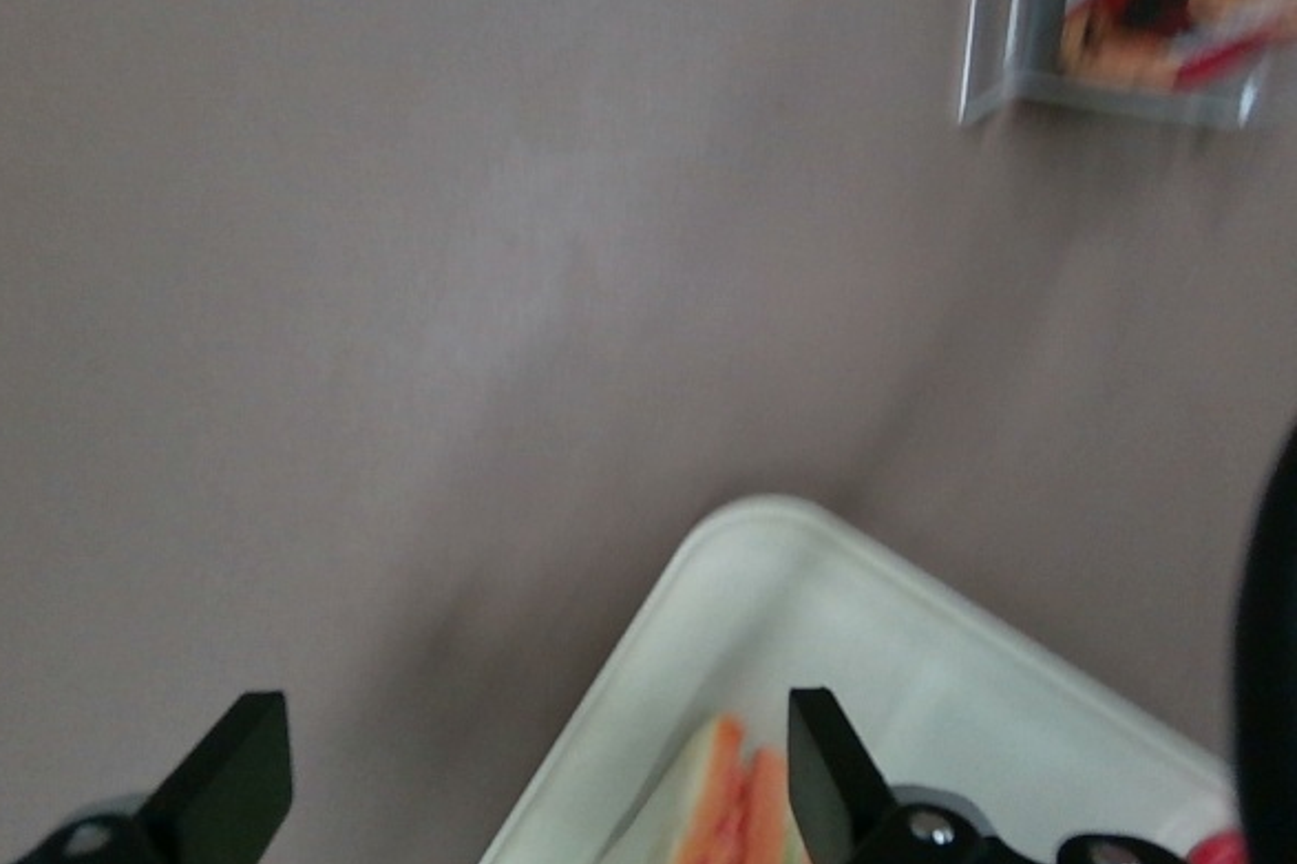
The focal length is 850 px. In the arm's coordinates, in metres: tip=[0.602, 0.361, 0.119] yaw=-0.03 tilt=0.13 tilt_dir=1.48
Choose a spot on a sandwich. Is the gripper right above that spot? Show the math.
Sandwich: at (734, 847)
Going straight down, the gripper lands at: (570, 567)
Gap right in the picture ≈ 0.051 m
Gap up in the picture ≈ -0.084 m
Picture right, in the arm's axes = (cos(yaw), sin(yaw)) = (cos(-0.03), sin(-0.03)) = (1.000, -0.030)
Picture up, in the arm's axes = (-sin(yaw), cos(yaw)) = (0.030, 1.000)
Move = gap right * picture right + gap up * picture up = 0.051 * (1.000, -0.030) + (-0.084) * (0.030, 1.000) = (0.048, -0.086) m
New position = tip + move = (0.602, 0.361) + (0.048, -0.086) = (0.650, 0.275) m
Distance to move = sqrt(0.048^2 + (-0.086)^2) = 0.098 m
Lined up (within 0.02 m)? 0.098 >= 0.02, so no
